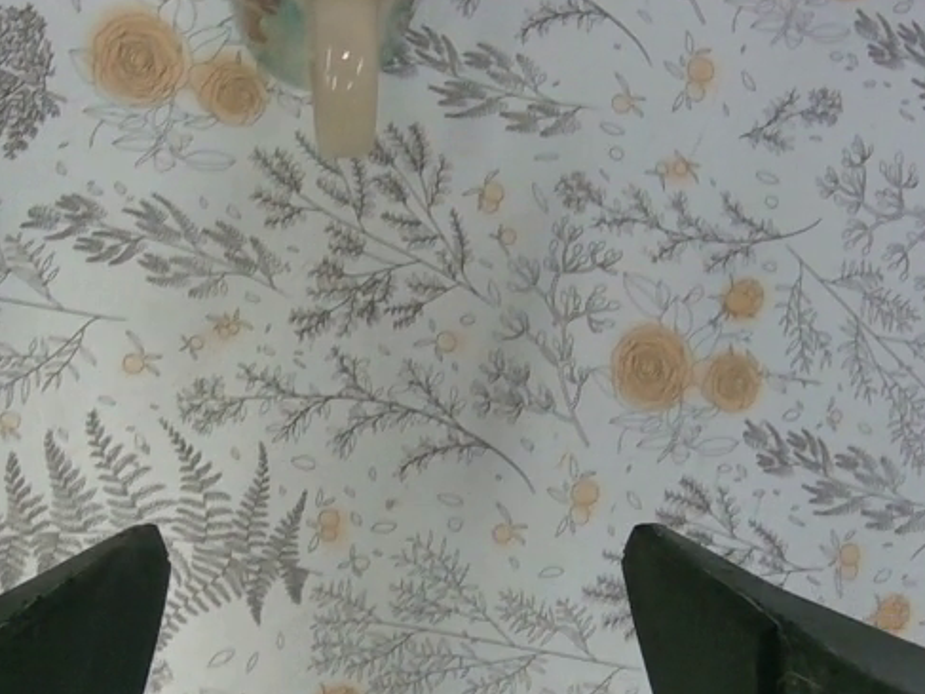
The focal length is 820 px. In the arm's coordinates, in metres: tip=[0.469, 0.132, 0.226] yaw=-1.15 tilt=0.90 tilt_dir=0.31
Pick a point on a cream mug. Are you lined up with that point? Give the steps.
Cream mug: at (321, 21)
Spot straight below the gripper: (334, 491)
Error right in the image ≈ -0.010 m
Error up in the image ≈ 0.138 m
Image right, in the arm's axes = (cos(yaw), sin(yaw)) = (cos(-1.15), sin(-1.15)) = (0.408, -0.913)
Image up, in the arm's axes = (-sin(yaw), cos(yaw)) = (0.913, 0.408)
Move = error right × image right + error up × image up = -0.010 × (0.408, -0.913) + 0.138 × (0.913, 0.408) = (0.122, 0.065) m
New position = tip + move = (0.469, 0.132) + (0.122, 0.065) = (0.591, 0.197) m
Length of the move = √(0.122² + 0.065²) = 0.138 m
Lined up (within 0.02 m)? 0.138 ≥ 0.02, so no
